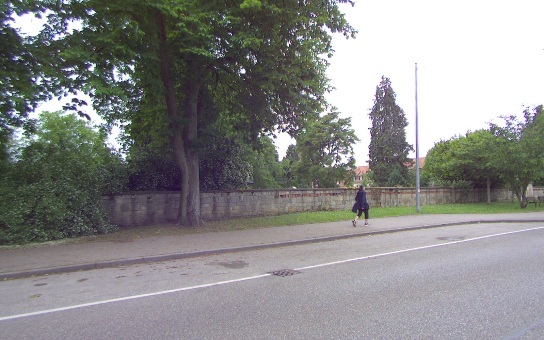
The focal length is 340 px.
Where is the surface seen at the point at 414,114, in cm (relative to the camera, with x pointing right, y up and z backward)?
(796, 302, -1943)

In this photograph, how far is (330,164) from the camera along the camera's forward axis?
52863 millimetres

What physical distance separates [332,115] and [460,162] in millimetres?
31951

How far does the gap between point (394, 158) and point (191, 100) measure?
48.9 m

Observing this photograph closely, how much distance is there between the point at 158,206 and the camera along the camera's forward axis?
1385 cm

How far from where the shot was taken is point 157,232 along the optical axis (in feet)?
33.4

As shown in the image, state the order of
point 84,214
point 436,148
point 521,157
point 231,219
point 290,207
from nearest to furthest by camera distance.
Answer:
point 84,214 < point 231,219 < point 290,207 < point 521,157 < point 436,148

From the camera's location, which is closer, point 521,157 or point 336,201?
point 336,201

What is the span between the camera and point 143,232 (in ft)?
34.1

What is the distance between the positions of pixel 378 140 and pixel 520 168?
3491 centimetres

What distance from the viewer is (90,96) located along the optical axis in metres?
12.1

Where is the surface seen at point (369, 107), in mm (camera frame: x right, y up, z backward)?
(16678, 10350, -58990)

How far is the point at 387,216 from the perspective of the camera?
51.6 feet

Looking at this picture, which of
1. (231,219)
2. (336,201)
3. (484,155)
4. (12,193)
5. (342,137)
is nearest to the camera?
(12,193)

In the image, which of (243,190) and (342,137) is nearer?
(243,190)

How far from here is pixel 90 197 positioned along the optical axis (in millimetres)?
10895

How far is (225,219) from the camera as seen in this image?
13927mm

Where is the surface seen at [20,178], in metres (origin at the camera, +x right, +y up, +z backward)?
(-7.63, -0.24, -9.76)

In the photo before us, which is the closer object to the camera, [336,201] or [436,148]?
[336,201]

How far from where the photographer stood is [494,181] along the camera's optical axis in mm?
32381

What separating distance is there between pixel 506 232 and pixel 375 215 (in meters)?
5.55

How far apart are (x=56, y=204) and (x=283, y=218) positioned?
8251 mm

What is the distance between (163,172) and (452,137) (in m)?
29.0
